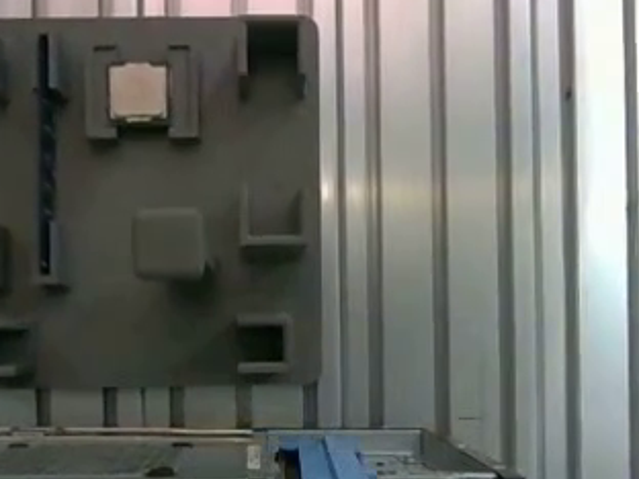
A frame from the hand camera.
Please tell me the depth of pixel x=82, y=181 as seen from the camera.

478 mm.

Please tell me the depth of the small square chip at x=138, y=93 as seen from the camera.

474 mm.

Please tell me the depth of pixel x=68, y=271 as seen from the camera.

471 mm.

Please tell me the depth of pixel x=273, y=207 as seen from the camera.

483 mm.

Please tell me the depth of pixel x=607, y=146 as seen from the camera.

513 mm.

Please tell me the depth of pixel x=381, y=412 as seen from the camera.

484 mm.

